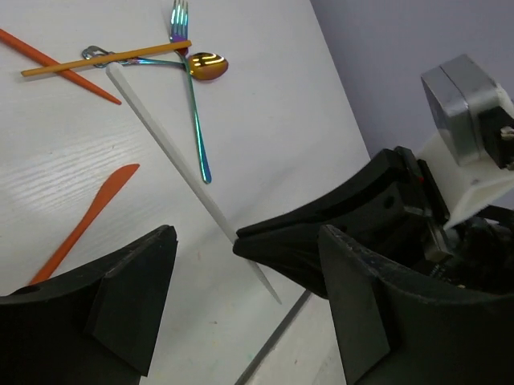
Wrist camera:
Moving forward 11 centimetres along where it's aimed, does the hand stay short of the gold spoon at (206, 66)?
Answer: yep
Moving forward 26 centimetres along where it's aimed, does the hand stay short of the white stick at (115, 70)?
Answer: nope
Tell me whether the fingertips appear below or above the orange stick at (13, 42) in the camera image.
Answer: In the camera image, the fingertips are below the orange stick at (13, 42).
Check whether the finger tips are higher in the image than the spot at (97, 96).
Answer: Nope.
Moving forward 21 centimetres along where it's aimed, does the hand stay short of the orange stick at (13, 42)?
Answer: nope
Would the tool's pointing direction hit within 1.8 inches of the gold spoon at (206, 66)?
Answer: nope
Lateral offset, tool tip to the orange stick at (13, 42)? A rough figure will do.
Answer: 18 centimetres to the left, approximately.
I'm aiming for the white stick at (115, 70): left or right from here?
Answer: That's left.
